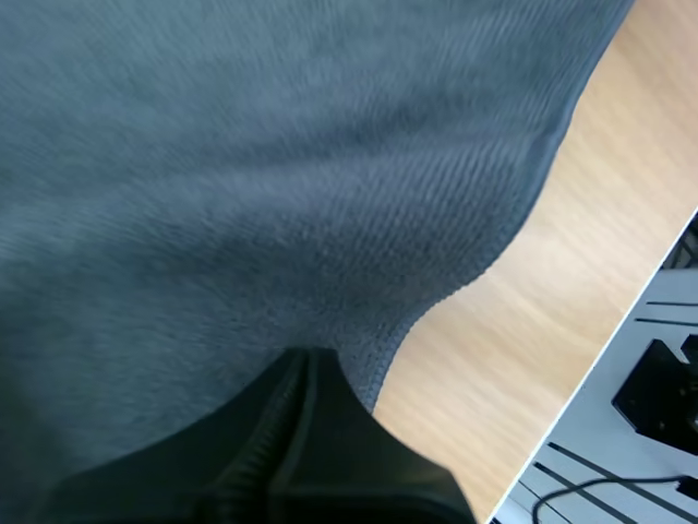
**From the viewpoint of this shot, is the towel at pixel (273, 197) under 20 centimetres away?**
yes

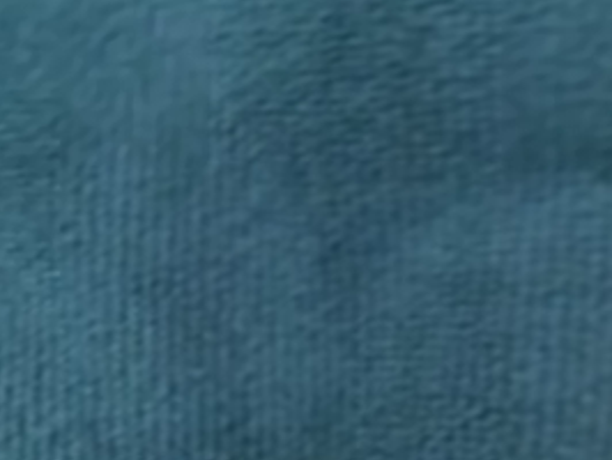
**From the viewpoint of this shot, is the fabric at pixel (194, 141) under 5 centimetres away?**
no

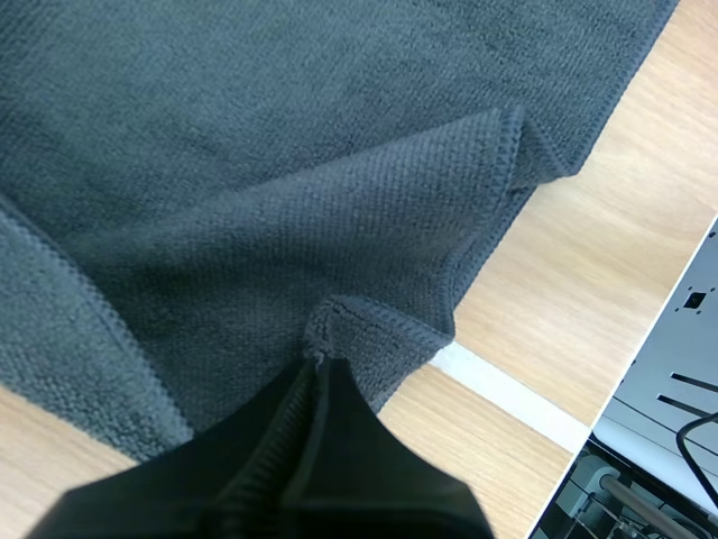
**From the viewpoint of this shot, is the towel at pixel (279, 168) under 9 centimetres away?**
no

